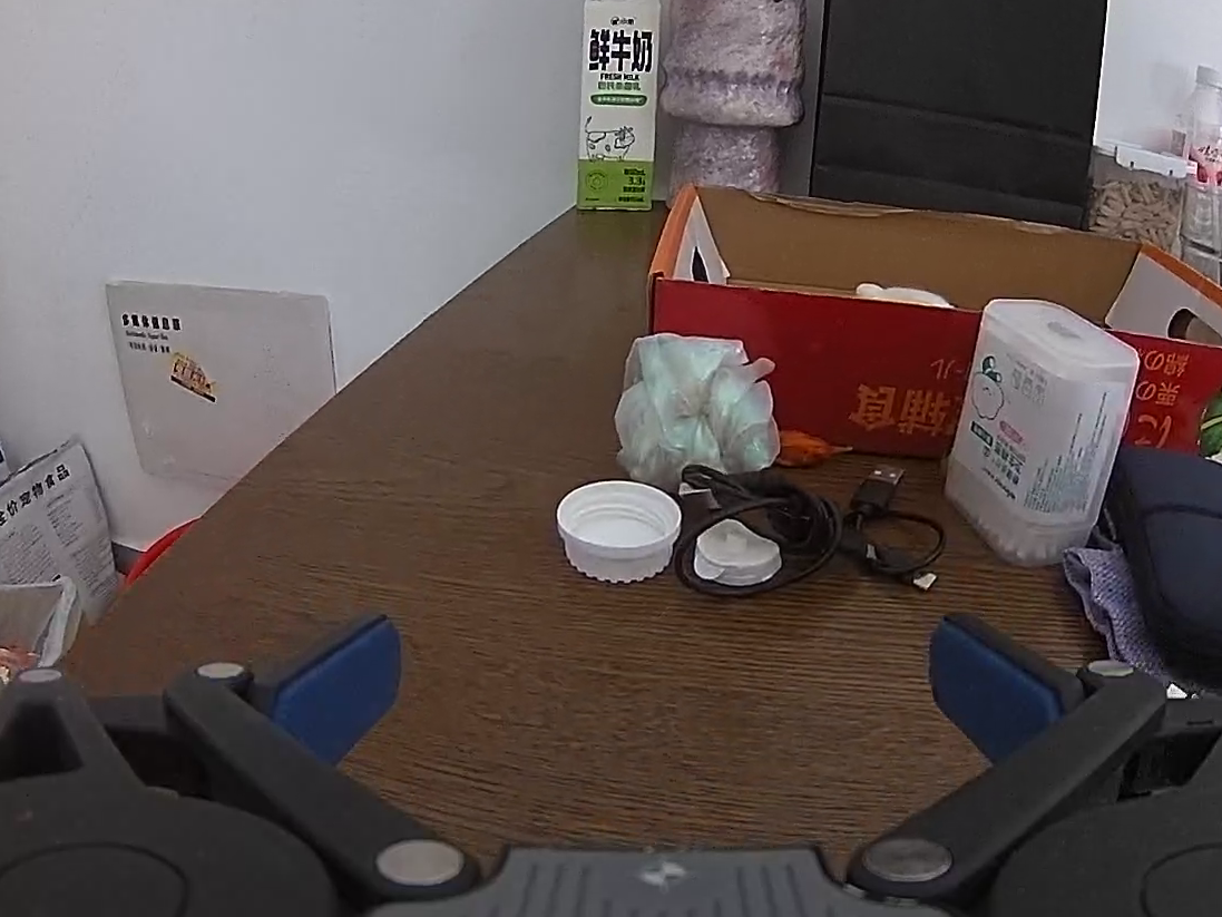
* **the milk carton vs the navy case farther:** the milk carton
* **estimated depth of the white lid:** 27.7 cm
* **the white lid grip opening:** 4.0 cm
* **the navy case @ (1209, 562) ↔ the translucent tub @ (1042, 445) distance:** 7.4 cm
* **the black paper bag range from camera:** 66.2 cm
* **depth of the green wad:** 29.4 cm
